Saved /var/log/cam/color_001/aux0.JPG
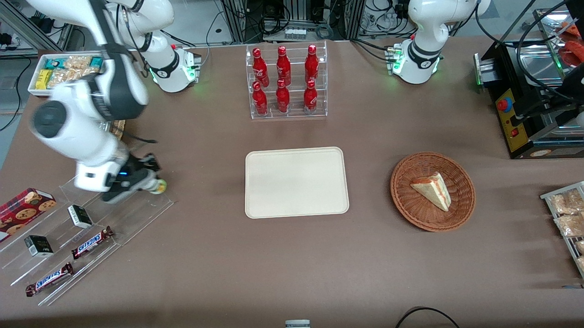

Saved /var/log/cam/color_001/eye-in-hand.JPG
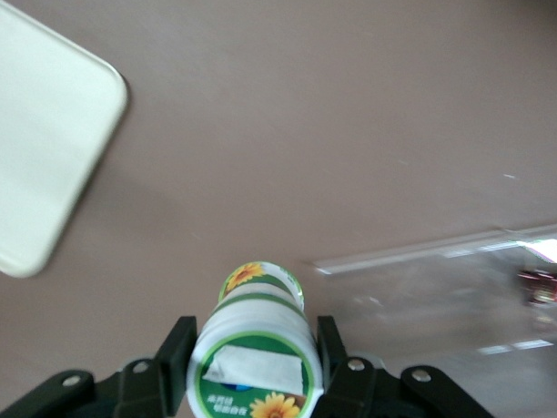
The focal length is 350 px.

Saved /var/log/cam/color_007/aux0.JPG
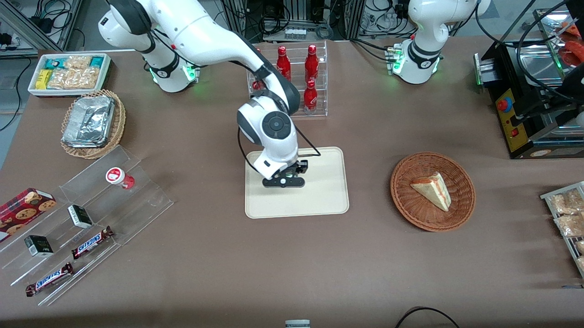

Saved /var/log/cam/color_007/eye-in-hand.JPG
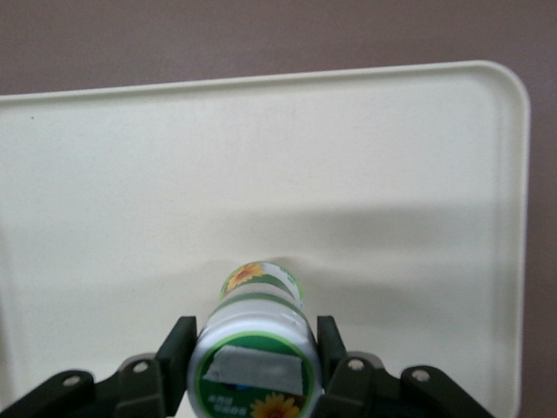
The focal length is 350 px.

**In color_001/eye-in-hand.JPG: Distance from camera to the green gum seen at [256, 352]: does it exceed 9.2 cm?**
Yes.

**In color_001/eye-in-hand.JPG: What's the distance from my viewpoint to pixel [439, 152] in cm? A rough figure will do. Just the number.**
39

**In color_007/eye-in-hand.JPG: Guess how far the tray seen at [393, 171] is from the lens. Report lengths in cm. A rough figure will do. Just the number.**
24

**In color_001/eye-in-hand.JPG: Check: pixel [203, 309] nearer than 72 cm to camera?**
Yes.

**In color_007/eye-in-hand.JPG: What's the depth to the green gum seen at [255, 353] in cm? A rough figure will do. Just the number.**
13

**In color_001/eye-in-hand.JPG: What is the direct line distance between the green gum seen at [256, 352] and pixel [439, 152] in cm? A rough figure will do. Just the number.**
35

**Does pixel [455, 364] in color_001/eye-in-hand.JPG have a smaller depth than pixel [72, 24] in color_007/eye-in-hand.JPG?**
No.

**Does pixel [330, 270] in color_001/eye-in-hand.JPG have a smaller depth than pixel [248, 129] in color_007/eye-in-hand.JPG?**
No.

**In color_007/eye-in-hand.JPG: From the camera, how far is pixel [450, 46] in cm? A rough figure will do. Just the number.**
23

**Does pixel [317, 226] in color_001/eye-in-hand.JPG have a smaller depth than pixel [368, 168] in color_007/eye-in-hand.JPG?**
No.

